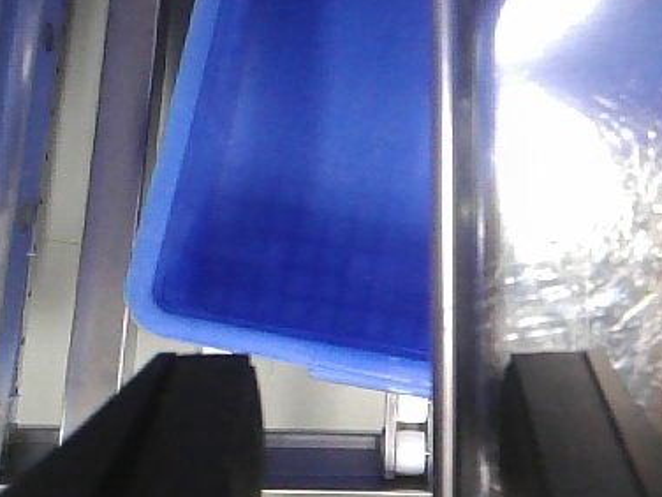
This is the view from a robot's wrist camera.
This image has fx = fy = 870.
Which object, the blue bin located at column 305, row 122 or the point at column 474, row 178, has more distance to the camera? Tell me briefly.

The blue bin located at column 305, row 122 is farther.

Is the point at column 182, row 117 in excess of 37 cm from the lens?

yes

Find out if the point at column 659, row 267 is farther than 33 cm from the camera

no

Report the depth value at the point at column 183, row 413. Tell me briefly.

About 10.2 cm.

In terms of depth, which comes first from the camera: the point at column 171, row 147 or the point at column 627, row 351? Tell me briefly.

The point at column 627, row 351 is the nearer one.

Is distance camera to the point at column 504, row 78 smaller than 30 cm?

yes

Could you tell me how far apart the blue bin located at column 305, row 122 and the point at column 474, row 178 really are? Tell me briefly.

About 55.8 cm, straight-line.

